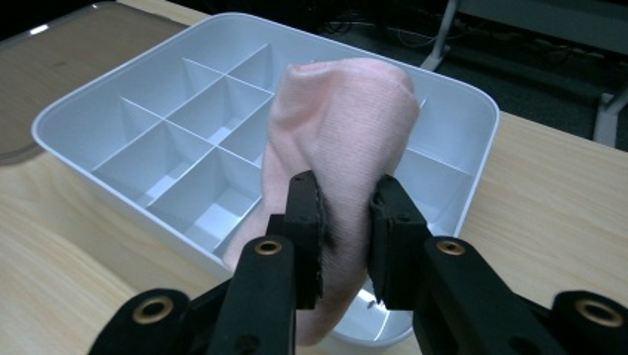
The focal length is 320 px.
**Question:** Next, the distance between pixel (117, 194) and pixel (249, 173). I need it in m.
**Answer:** 0.093 m

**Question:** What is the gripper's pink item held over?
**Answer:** It is held over a white divided tray.

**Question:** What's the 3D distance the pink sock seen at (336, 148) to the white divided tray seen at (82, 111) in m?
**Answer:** 0.279 m

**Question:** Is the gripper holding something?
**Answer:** Yes, the gripper is holding something.

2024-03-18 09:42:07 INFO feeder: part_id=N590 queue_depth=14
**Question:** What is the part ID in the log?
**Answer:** N590

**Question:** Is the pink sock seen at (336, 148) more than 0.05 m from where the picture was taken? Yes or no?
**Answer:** yes

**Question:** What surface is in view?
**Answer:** A light wood-look tabletop is in view.

